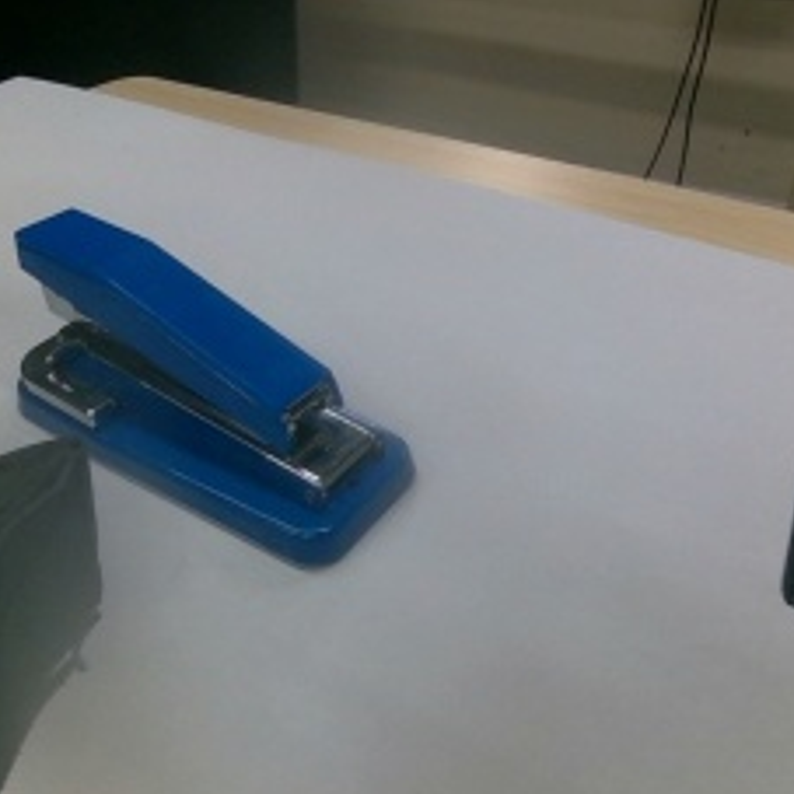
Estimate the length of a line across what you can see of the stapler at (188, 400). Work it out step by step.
Actual size ≈ 5.7 cm
Edges: (145, 479), (241, 308)
Size in pixels = √((241 - 145)² + (479 - 308)²) = 196 px
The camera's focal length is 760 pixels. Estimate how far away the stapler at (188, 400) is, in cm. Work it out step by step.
Depth = focal length · actual size / size in pixels = 760 · 5.7 / 196 = 22.1 cm
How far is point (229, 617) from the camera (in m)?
0.188
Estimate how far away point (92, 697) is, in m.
0.173
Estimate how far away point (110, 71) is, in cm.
100.2
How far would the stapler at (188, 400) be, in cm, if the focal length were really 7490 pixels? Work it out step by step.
Depth = focal length · actual size / size in pixels = 7490 · 5.7 / 196 = 217.8 cm
